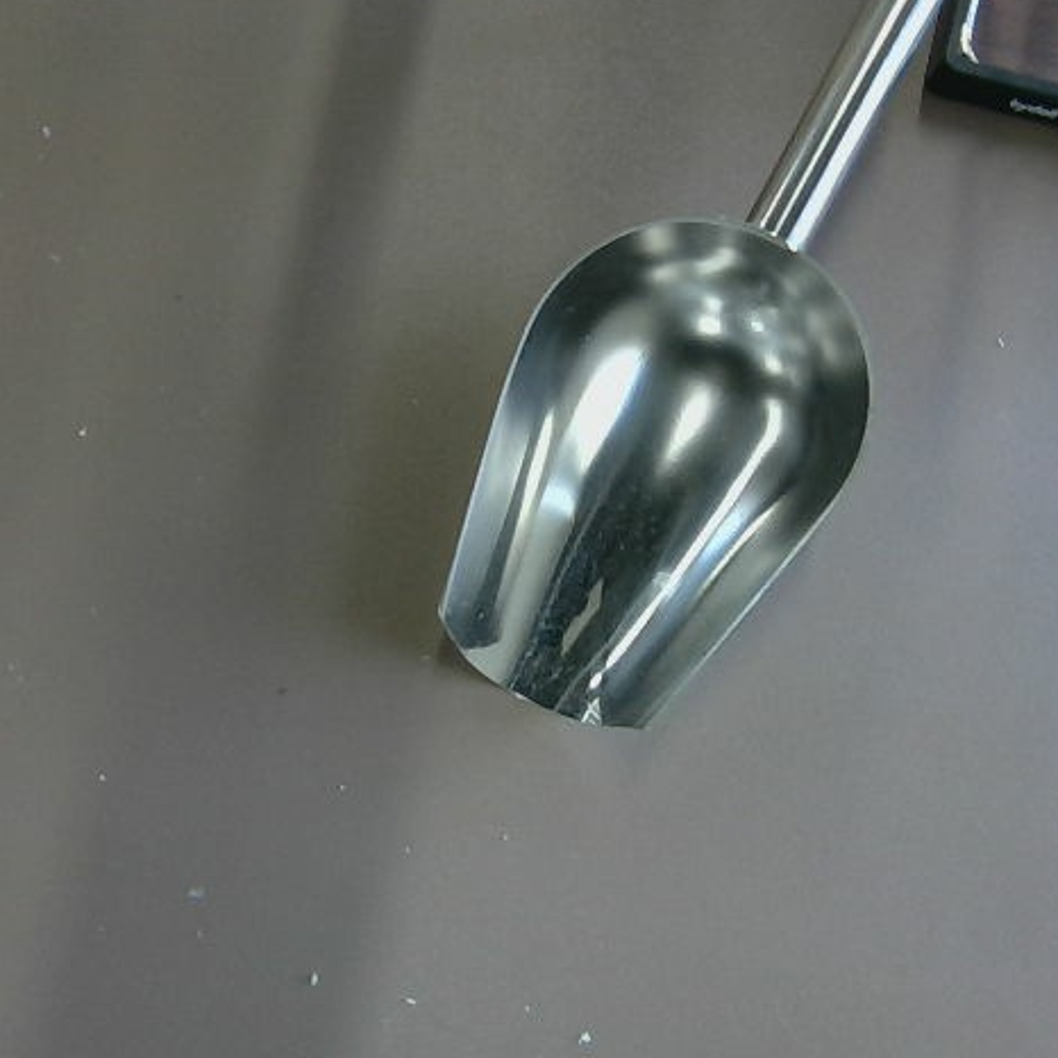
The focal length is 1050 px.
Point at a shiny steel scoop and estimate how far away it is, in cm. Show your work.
Location: (657, 491)
Edge pixels: (571, 270), (867, 385)
Span in pixels = √((867 - 571)² + (385 - 270)²) = 318 px
True span ≈ 8.5 cm
Depth = focal length · true span / span in pixels = 1050 · 8.5 / 318 = 28.1 cm
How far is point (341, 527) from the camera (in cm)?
31.4
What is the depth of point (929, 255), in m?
0.330
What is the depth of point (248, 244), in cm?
31.8
